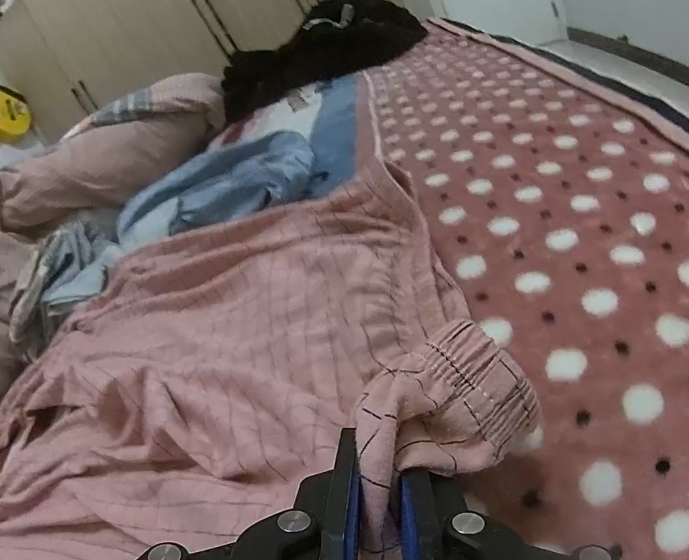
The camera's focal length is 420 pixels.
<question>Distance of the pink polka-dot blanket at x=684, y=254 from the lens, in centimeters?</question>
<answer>17.9 centimeters.</answer>
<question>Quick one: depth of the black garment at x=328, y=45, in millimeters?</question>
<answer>905 millimeters.</answer>
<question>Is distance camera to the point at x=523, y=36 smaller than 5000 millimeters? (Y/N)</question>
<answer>Y.</answer>
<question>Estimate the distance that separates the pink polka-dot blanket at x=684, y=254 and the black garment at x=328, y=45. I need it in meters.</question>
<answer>0.945 meters.</answer>
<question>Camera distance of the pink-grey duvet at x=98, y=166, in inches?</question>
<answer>33.7 inches.</answer>
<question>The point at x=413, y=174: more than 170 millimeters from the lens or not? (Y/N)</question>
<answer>Y.</answer>
